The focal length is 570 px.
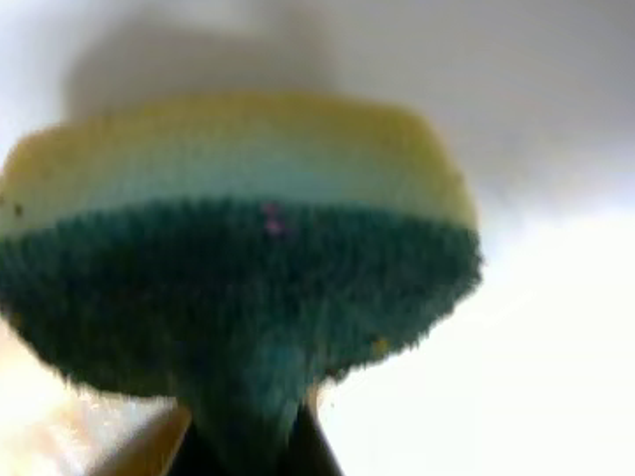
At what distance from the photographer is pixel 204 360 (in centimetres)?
7.3

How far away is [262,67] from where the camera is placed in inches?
3.46

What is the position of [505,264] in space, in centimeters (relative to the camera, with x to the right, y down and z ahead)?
(3.3, 0.5, 10.6)

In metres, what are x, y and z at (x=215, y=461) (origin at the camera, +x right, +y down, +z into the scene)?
(-0.014, 0.029, 0.076)

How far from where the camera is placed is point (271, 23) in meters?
0.086

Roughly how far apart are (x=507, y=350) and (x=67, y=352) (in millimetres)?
78

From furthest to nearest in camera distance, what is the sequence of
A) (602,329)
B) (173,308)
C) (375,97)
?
(602,329) → (375,97) → (173,308)

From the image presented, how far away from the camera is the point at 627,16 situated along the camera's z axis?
10.1 cm

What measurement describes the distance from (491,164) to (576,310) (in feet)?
0.111

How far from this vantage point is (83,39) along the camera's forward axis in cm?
8.0

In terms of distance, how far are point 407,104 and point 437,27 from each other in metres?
0.013

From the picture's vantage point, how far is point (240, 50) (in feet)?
0.284

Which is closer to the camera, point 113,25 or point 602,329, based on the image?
point 113,25

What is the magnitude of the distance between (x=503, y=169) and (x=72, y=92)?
7.2cm

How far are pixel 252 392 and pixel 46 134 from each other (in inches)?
1.88

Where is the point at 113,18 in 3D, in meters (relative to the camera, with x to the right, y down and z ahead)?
(-0.030, -0.033, 0.080)

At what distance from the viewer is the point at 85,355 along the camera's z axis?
77 mm

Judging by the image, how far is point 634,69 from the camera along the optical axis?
0.103m

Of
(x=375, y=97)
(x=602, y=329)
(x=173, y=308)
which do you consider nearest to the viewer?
(x=173, y=308)

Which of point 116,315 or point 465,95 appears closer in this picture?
point 116,315

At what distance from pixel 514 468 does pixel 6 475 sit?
0.096 meters

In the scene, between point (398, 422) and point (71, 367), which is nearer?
point (71, 367)

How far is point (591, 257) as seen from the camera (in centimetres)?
11.0
